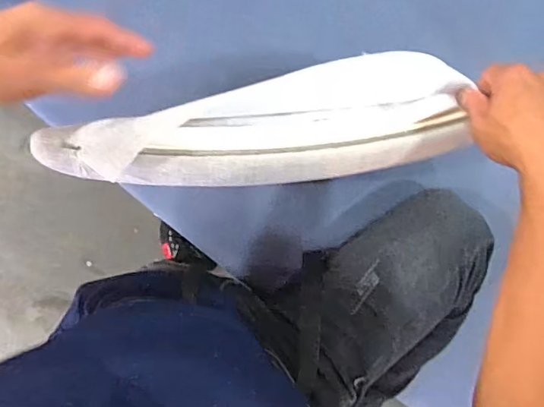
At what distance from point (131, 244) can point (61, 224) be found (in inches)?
7.93

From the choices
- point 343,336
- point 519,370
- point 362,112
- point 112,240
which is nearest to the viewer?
point 519,370

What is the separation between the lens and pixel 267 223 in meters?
0.65

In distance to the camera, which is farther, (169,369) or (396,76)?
(396,76)

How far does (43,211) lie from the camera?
1.33 m

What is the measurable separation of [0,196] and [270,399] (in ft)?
3.93

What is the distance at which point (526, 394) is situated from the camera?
1.027 feet

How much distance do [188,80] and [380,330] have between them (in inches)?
15.21

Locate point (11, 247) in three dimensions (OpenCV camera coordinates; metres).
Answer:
(-0.735, 0.123, 1.340)

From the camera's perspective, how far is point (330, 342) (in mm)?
515

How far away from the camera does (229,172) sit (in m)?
0.42

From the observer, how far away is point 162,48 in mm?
614

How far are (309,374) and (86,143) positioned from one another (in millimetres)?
322

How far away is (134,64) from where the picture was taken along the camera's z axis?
1.969 ft

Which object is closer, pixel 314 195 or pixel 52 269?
pixel 314 195

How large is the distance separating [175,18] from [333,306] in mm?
413

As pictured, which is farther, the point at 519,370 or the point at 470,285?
the point at 470,285

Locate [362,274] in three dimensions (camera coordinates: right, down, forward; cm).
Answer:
(10.3, 8.1, 53.9)

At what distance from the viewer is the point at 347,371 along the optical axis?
513 millimetres

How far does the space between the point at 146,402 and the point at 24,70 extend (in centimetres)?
23.2

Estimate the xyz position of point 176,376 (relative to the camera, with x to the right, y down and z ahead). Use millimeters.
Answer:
(-69, 126, 346)

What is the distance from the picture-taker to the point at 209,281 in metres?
0.59

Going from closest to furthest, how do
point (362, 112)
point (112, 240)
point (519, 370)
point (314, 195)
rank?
point (519, 370), point (362, 112), point (314, 195), point (112, 240)
